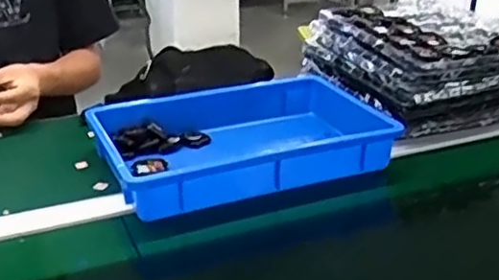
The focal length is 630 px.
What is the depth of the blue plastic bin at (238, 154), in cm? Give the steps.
Edge pixels: (109, 168), (386, 114)
True span ≈ 39.0 cm
Span in the image = √((386 − 109)² + (168 − 114)²) = 282 px
Distance from the camera = focal length × true span / span in the image = 630 × 39.0 / 282 = 87.1 cm
